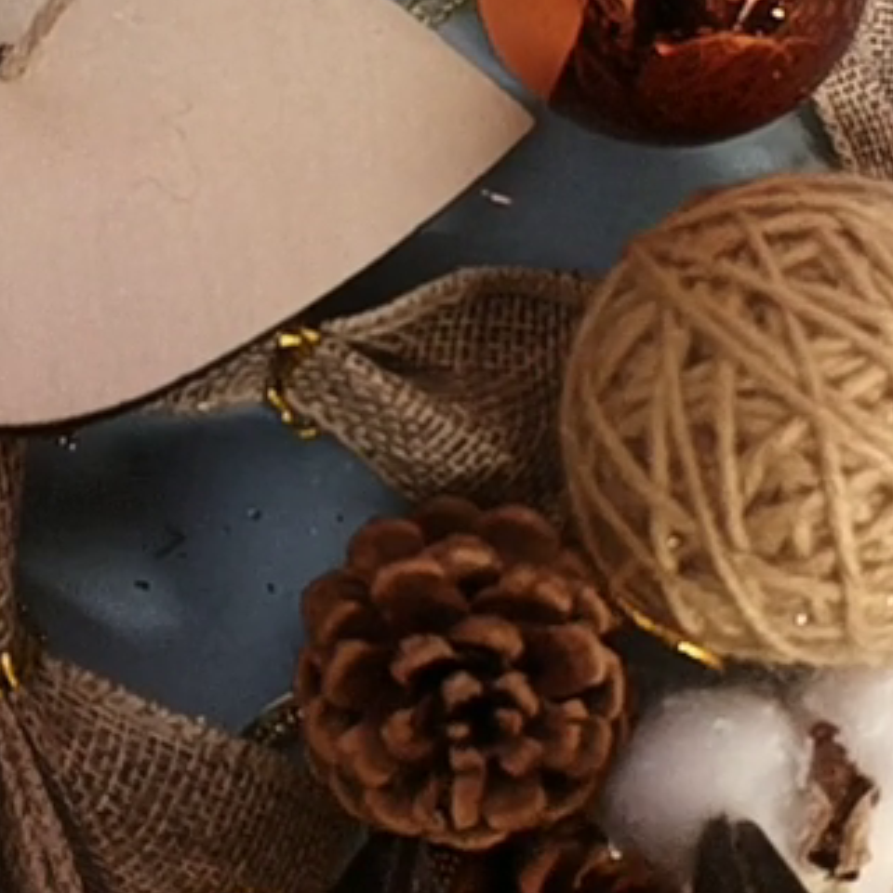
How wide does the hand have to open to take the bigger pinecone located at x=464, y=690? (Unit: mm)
Best guess: 31 mm.
